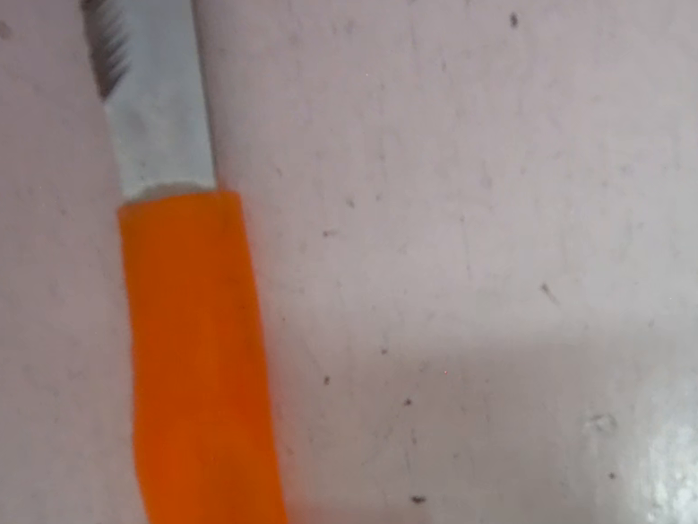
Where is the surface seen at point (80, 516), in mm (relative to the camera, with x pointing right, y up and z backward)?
(-41, -37, -94)

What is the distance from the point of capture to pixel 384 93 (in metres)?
0.086

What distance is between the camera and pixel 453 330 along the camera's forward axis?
87mm

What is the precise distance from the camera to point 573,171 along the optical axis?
0.084 meters

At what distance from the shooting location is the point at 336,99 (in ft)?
0.285

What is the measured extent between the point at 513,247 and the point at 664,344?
2.6 cm

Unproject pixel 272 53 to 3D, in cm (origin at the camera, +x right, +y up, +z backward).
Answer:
(-1.0, 2.6, -8.8)

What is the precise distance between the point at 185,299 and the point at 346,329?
2.2 centimetres

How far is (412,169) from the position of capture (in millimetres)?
86

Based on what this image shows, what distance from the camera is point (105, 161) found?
0.298 ft

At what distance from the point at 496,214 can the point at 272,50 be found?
0.121 feet

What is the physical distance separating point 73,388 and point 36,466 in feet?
0.043

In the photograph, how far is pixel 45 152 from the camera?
3.60 inches

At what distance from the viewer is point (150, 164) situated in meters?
0.090

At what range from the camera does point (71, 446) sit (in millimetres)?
93

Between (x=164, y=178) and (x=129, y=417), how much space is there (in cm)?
3.3

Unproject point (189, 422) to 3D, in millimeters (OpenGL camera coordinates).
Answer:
(-21, -21, -83)

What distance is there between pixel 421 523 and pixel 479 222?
44mm
